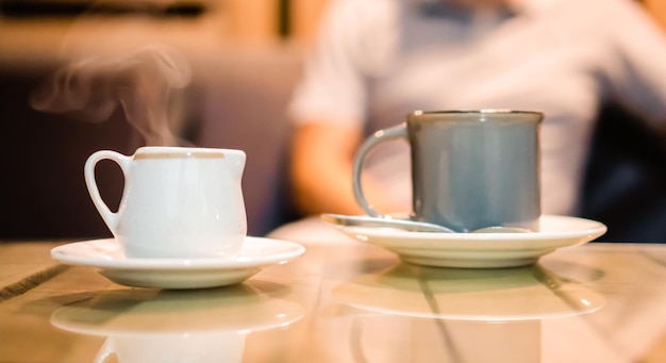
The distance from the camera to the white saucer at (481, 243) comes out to 621mm.
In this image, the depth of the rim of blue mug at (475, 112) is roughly 670mm.
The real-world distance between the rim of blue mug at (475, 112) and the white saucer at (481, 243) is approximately 91mm.
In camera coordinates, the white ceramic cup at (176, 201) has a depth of 589mm.
